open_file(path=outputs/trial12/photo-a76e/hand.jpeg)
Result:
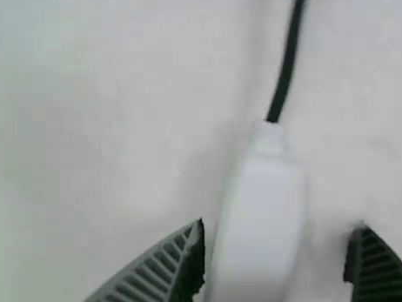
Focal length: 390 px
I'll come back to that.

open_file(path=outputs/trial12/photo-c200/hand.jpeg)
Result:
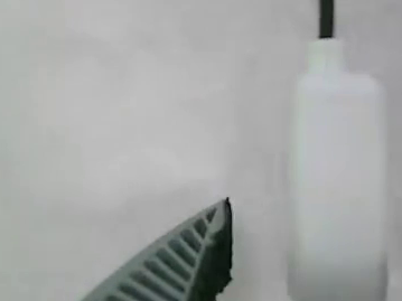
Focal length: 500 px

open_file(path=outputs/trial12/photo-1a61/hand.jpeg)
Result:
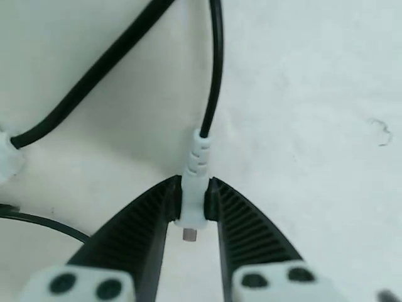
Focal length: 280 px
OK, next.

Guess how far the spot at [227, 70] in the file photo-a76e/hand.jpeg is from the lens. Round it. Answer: Looks like 11 cm.
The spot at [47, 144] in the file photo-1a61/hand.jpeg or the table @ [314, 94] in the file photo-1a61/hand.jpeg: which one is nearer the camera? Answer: The table @ [314, 94] in the file photo-1a61/hand.jpeg.
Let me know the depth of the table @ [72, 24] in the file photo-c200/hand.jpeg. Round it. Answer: The table @ [72, 24] in the file photo-c200/hand.jpeg sits about 13 cm away.
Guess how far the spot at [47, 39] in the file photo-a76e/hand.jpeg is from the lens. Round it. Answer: About 12 cm from the camera.
